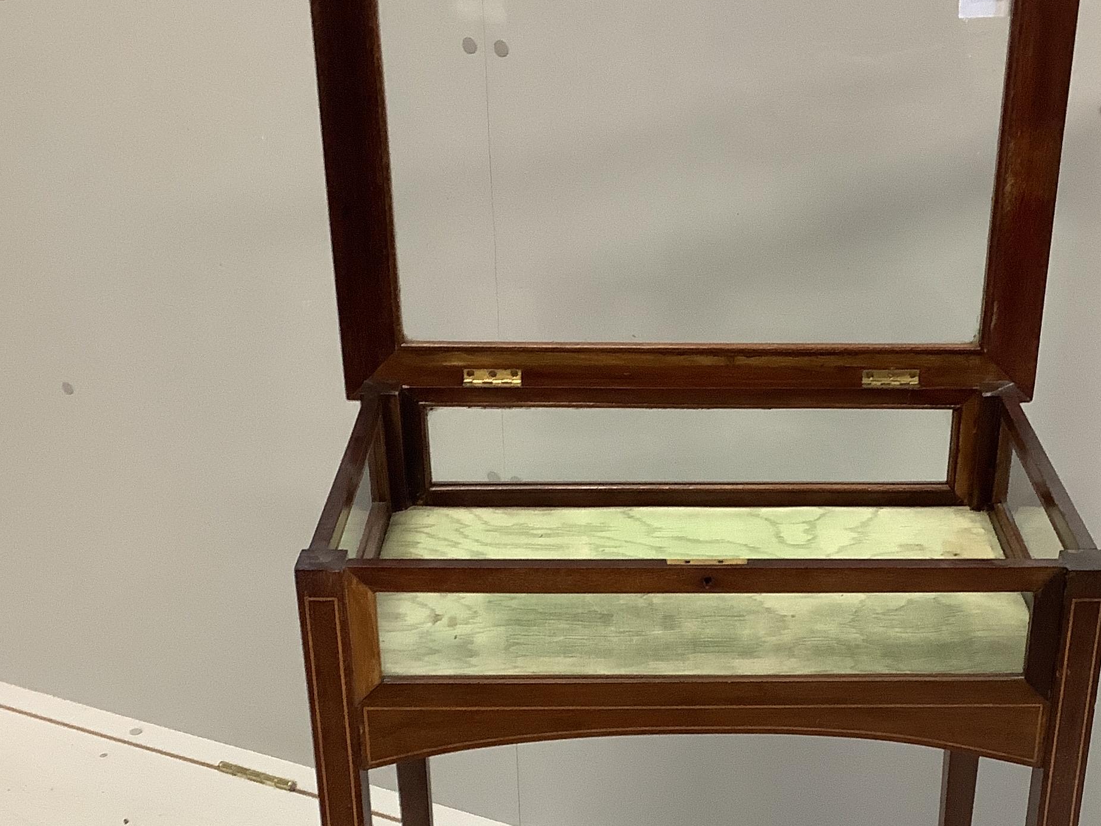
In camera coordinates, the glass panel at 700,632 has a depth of 159 centimetres.
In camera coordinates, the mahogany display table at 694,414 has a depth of 183 centimetres.
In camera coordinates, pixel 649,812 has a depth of 252 centimetres.
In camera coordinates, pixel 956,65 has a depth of 174 centimetres.
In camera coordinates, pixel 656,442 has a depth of 185 centimetres.
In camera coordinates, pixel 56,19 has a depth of 241 centimetres.
